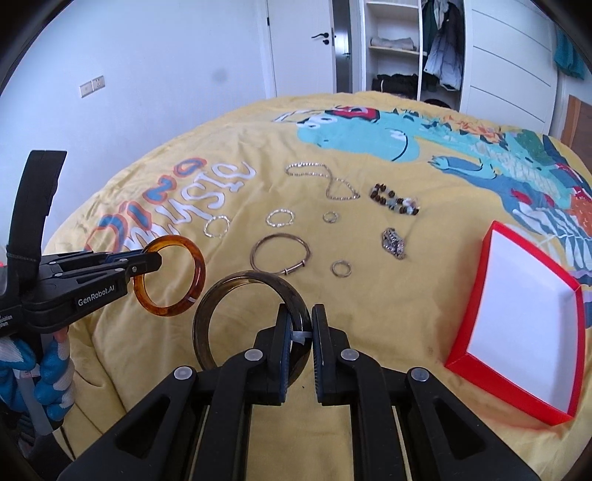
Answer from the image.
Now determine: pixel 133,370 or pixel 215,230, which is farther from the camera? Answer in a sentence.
When pixel 133,370 and pixel 215,230 are compared by camera distance, the farther is pixel 215,230.
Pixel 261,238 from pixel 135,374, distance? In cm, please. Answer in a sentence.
In the real scene, pixel 261,238 and pixel 135,374 are separated by 22.1 centimetres, point to point.
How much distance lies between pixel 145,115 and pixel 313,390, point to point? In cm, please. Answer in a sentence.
A straight line from pixel 145,115 to pixel 313,390 would be 171.9 centimetres long.
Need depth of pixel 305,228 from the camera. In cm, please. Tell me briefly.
Pixel 305,228 is at a depth of 29.4 centimetres.
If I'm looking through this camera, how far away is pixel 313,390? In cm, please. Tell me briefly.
The camera depth at pixel 313,390 is 15.8 centimetres.
